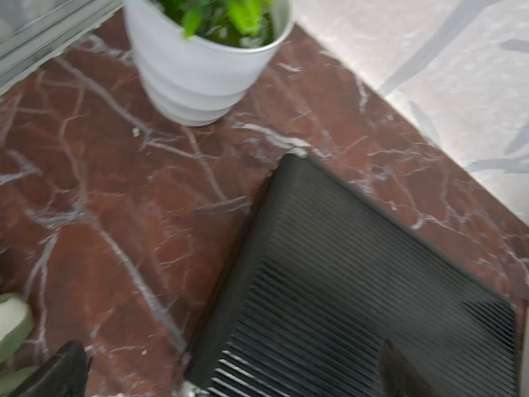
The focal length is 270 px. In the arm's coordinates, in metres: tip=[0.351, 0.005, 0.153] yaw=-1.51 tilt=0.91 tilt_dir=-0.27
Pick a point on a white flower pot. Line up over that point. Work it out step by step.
White flower pot: at (199, 74)
Spot straight below the gripper: (180, 335)
Error right in the picture ≈ -0.015 m, ignoring height (the point only appears right of the landing spot because of the viewpoint)
Error up in the picture ≈ 0.164 m
Picture right, in the arm's axes = (cos(yaw), sin(yaw)) = (cos(-1.51), sin(-1.51)) = (0.061, -0.998)
Picture up, in the arm's axes = (-sin(yaw), cos(yaw)) = (0.998, 0.061)
Move = error right · picture right + error up · picture up = -0.015 · (0.061, -0.998) + 0.164 · (0.998, 0.061) = (0.163, 0.025) m
Goal = tip + move = (0.351, 0.005) + (0.163, 0.025) = (0.514, 0.030) m
Length of the move = √(0.163² + 0.025²) = 0.165 m
Lined up before the move (within 0.02 m)? 0.165 ≥ 0.02, so no
